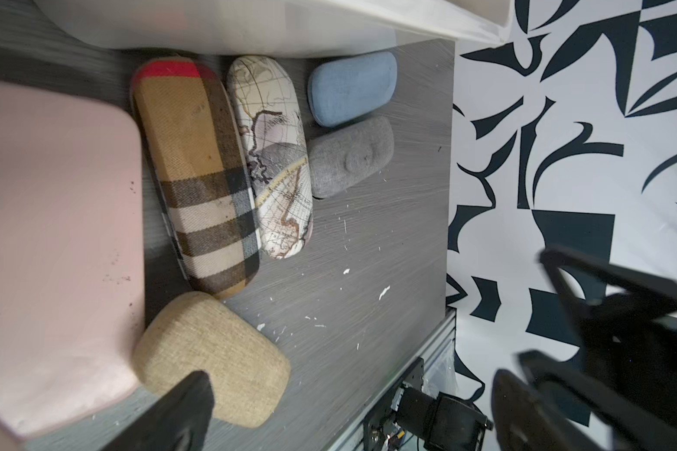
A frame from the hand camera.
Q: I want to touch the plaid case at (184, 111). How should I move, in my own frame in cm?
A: 9.6 left; 6.6 up; 12.2 forward
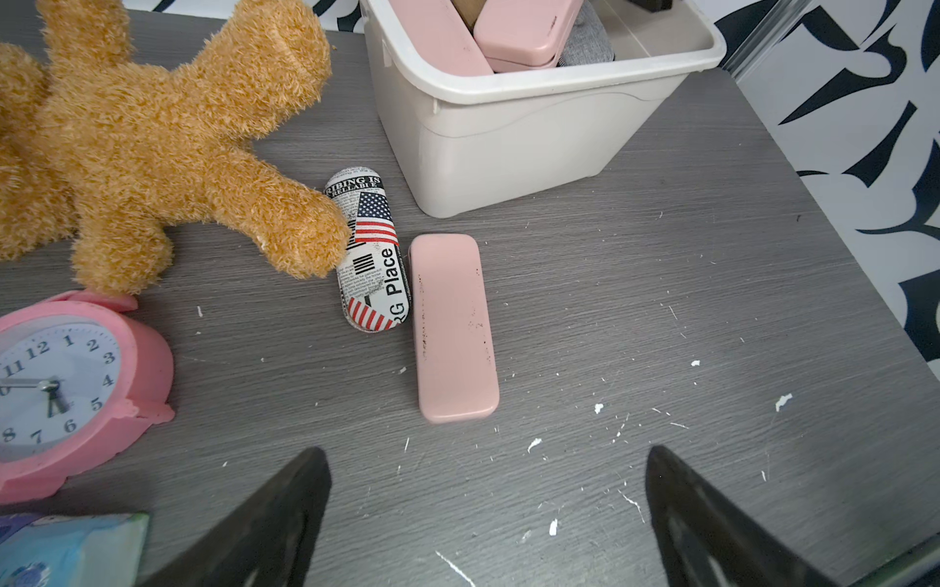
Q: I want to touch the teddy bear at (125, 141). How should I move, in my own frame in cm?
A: 25.6 left; 6.6 up; 19.2 forward
